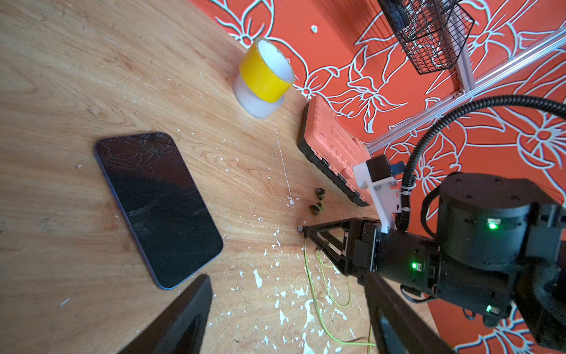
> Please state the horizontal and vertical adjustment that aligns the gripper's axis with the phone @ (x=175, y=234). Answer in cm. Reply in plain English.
The alignment correction needed for the phone @ (x=175, y=234) in the gripper's own frame is 11.1 centimeters to the left and 5.4 centimeters down.
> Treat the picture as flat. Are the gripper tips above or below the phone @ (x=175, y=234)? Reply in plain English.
The gripper tips appear below the phone @ (x=175, y=234) in the picture.
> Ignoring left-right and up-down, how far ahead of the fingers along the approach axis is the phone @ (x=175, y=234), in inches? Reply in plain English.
The forward offset of the phone @ (x=175, y=234) from the gripper's fingertips along the approach axis is 3.5 inches.
